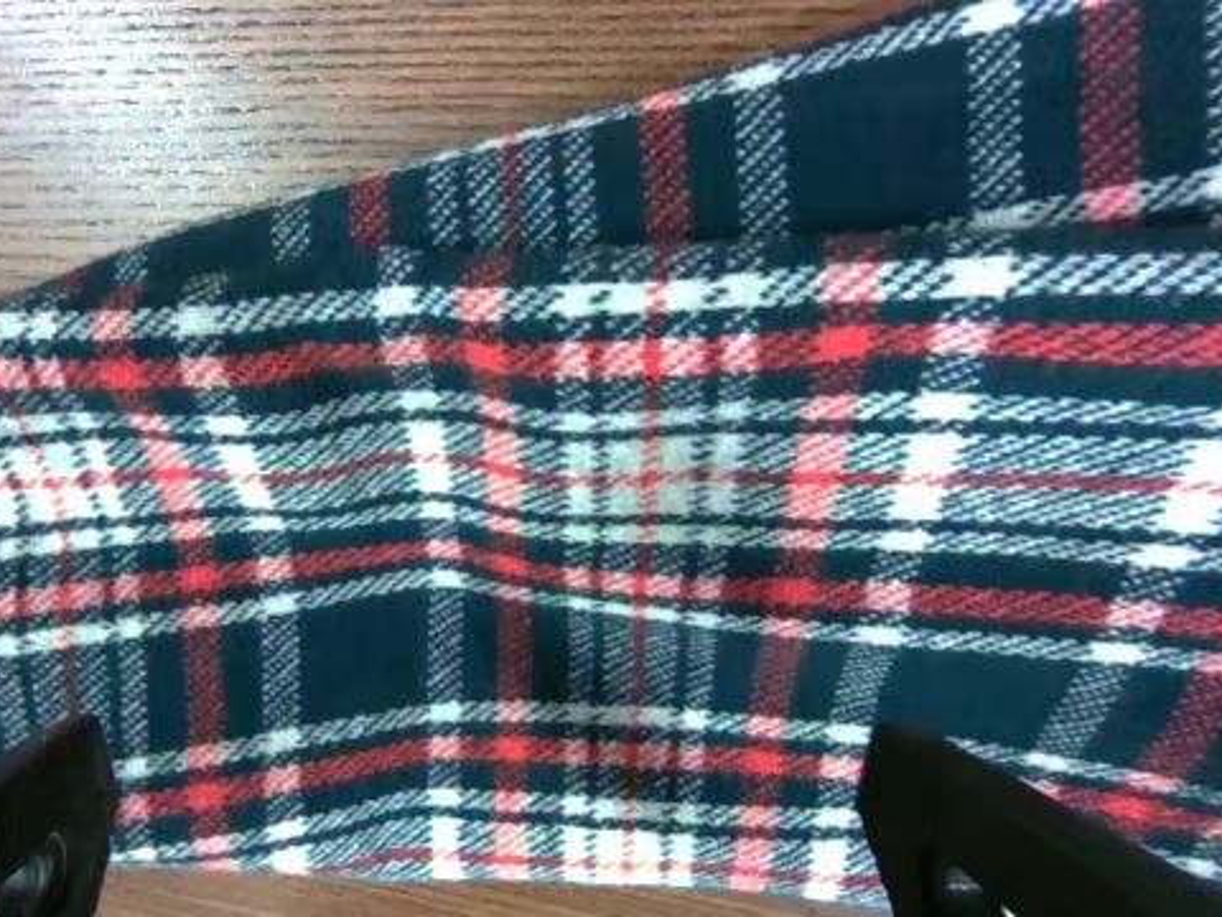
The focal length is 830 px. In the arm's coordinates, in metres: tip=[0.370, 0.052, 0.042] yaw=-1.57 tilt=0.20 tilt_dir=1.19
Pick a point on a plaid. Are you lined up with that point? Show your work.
Plaid: at (731, 424)
Going straight down, the gripper lands at: (561, 565)
Error right in the image ≈ 0.025 m
Error up in the image ≈ 0.027 m
Image right, in the arm's axes = (cos(yaw), sin(yaw)) = (cos(-1.57), sin(-1.57)) = (0.001, -1.000)
Image up, in the arm's axes = (-sin(yaw), cos(yaw)) = (1.000, 0.001)
Move = error right × image right + error up × image up = 0.025 × (0.001, -1.000) + 0.027 × (1.000, 0.001) = (0.027, -0.025) m
Goal = tip + move = (0.370, 0.052) + (0.027, -0.025) = (0.397, 0.027) m
Distance to move = √(0.027² + (-0.025)²) = 0.037 m
Lined up (within 0.02 m)? 0.037 ≥ 0.02, so no
